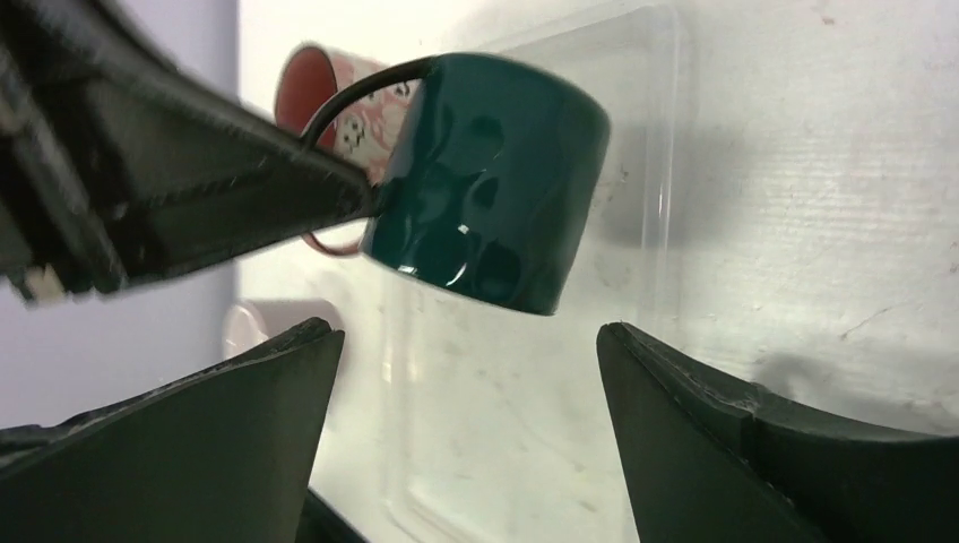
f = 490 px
Drawing a vertical divider line midway between the pink ghost-patterned mug seen at x=321, y=70 and the teal mug seen at x=484, y=191, which side of it is the teal mug seen at x=484, y=191 on, left or right? -> right
Suppose the pink ghost-patterned mug seen at x=321, y=70 stays put and the gripper edges left from the camera's view. Does the gap between them shrink? -> yes
